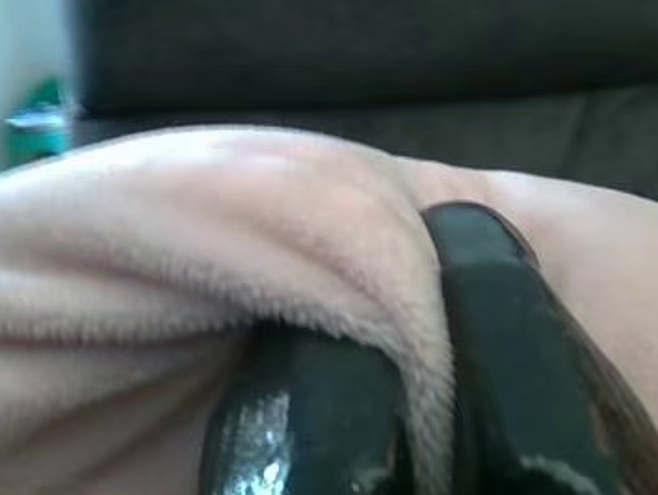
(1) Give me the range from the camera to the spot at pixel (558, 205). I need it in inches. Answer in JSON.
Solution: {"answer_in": 4.0}
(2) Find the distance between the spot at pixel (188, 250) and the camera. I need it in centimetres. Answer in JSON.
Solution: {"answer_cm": 6.8}
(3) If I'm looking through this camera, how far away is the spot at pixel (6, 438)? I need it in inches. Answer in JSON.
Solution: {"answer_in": 2.8}
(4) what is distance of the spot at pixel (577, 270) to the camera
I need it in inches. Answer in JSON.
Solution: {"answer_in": 3.5}
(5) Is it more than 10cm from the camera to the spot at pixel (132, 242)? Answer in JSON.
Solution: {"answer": false}
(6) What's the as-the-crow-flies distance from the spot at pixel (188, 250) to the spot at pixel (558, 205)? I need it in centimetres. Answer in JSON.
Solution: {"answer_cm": 5.4}
